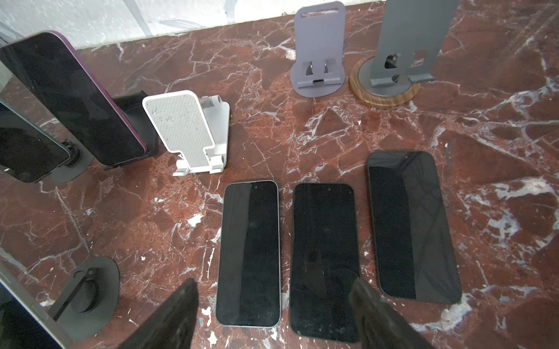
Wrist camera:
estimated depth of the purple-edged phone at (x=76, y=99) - 232 millimeters
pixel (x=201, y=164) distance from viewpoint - 267 millimeters
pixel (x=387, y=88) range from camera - 268 millimeters
